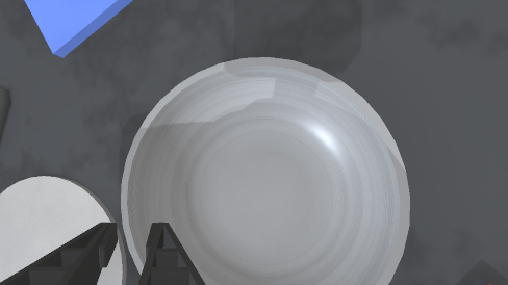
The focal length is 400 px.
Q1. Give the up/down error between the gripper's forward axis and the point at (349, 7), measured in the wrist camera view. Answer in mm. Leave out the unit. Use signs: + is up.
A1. +70

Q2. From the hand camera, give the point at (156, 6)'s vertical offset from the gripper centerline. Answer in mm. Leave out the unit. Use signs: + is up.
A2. +73

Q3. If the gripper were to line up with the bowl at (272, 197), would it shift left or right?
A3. right

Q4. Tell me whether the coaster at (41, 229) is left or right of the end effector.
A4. left

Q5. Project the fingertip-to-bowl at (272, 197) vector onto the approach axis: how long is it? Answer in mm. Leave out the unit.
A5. 49

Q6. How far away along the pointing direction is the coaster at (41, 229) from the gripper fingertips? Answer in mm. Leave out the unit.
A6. 80

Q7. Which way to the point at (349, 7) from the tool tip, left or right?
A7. right

